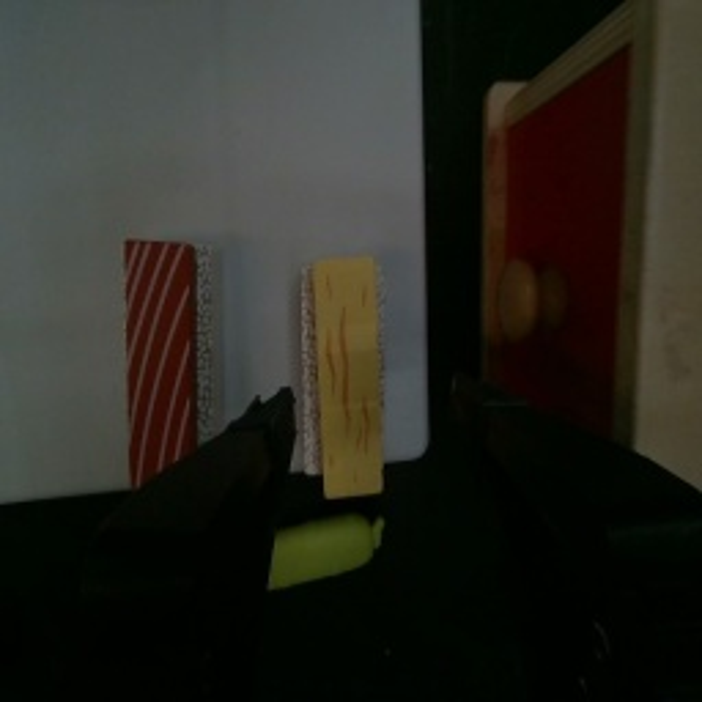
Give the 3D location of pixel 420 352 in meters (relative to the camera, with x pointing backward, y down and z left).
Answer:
(-0.218, 0.001, -0.034)

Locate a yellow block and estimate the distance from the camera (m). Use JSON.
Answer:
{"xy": [346, 371], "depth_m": 0.183}

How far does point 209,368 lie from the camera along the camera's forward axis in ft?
0.613

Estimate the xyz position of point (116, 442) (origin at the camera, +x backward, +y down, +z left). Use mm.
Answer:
(-206, 34, 114)

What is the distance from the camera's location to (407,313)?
0.216 meters

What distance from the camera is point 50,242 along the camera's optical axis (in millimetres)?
195

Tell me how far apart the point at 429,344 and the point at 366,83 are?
100 mm

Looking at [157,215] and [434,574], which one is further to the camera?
[434,574]

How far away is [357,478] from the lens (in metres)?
0.187

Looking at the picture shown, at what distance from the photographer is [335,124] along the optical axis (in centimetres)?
20.4

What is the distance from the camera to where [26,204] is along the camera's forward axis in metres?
0.192

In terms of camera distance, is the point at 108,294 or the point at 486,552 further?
the point at 486,552

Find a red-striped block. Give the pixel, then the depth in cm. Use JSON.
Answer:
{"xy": [160, 330], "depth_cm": 17.3}

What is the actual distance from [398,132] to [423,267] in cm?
5.0

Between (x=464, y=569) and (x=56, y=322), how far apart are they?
22.5 cm

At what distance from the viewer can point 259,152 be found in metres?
0.201

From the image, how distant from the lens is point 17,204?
19.2cm

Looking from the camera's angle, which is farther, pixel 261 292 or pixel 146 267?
pixel 261 292
